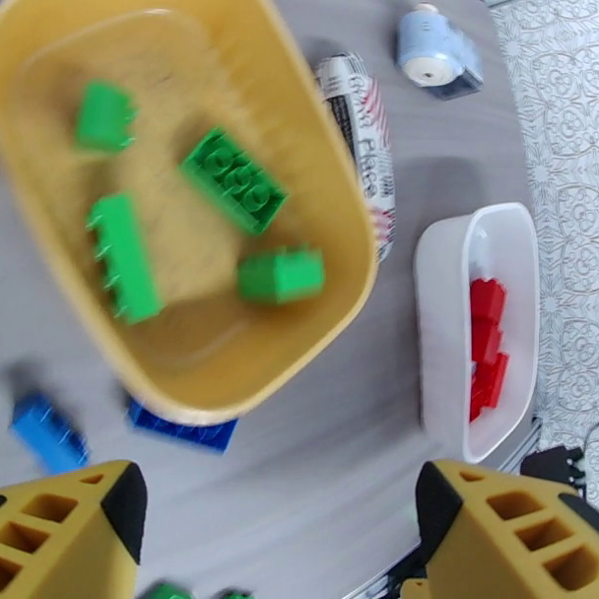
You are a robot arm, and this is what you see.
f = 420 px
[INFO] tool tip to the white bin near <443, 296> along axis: 22.3 centimetres.
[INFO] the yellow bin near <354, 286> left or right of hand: Right.
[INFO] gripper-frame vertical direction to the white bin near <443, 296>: Down.
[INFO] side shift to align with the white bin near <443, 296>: 14.4 centimetres right.
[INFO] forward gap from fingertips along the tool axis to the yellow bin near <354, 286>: 16.4 centimetres.
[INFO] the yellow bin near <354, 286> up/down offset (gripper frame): 2.5 centimetres down.
